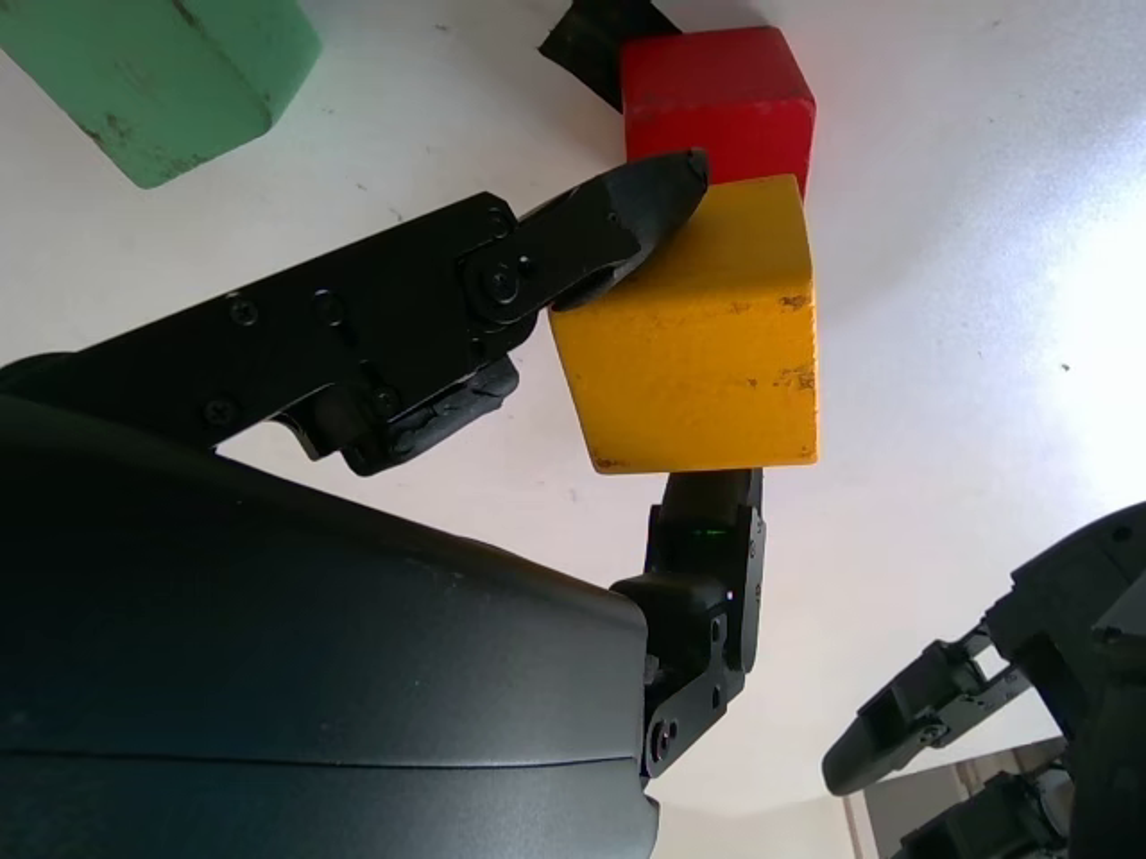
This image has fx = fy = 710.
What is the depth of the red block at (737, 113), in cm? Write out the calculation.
Physical span ≈ 4.5 cm
Endpoints: (624, 113), (815, 113)
Span in the image = 815 − 624 = 191 px
Distance = focal length × physical span ÷ span in the image = 710 × 4.5 ÷ 191 = 16.7 cm
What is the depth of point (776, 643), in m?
0.478
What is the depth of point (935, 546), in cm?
38.9
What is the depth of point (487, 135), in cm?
22.2
